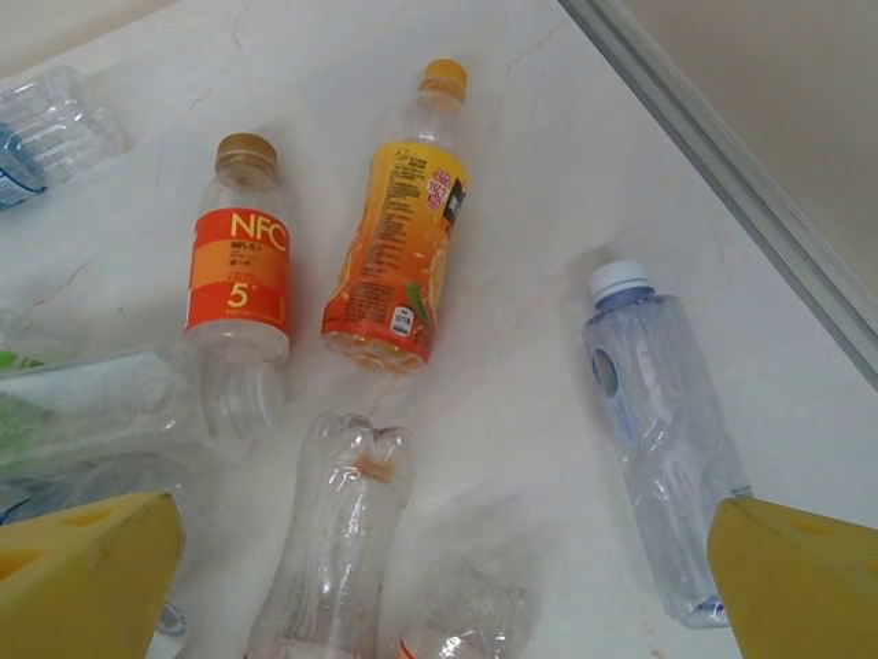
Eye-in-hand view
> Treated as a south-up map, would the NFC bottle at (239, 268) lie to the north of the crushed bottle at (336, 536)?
no
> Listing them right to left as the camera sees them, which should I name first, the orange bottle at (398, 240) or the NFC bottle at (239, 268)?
the orange bottle
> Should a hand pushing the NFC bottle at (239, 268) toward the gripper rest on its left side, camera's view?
yes
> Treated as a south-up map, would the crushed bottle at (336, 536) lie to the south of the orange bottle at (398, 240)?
no
